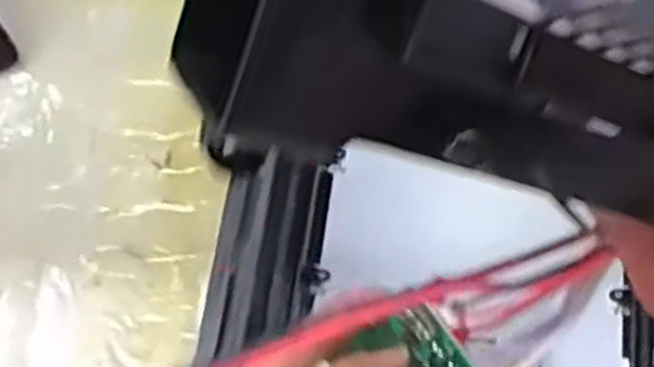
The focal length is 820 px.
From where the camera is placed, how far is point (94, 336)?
0.51m

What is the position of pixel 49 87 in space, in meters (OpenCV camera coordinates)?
(-0.186, -0.063, 0.623)

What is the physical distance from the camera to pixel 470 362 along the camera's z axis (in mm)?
290

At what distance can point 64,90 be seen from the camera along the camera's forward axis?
62.9 cm

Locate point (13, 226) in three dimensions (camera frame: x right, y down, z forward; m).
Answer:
(-0.192, 0.030, 0.561)

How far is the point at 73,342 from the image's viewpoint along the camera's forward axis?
512 mm

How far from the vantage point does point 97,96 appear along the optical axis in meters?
0.62

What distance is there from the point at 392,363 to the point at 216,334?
87 mm

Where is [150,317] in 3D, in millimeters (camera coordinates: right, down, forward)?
(-103, 82, 516)

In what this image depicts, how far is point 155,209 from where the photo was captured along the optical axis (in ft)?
1.78

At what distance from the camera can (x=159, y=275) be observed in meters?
0.53

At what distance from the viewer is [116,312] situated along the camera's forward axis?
519mm

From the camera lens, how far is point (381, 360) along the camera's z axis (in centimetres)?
30.5
